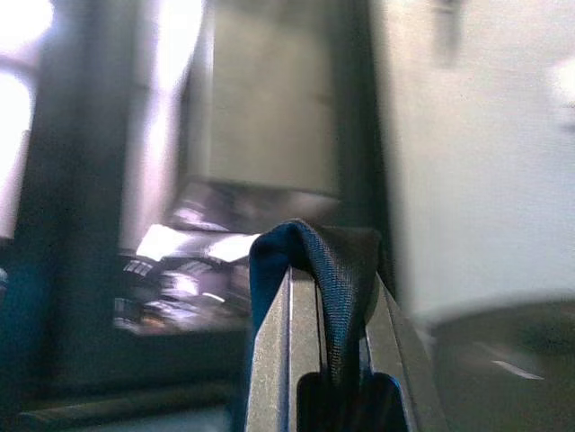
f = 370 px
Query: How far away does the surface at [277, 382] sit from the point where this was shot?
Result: 6.5cm.
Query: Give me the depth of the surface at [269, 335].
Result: 7.3cm.
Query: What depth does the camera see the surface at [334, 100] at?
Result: 78.5cm.
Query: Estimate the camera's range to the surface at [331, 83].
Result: 79.5cm.
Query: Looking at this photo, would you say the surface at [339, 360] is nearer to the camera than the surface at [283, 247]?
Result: Yes.
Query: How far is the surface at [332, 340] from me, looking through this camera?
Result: 7.2cm.
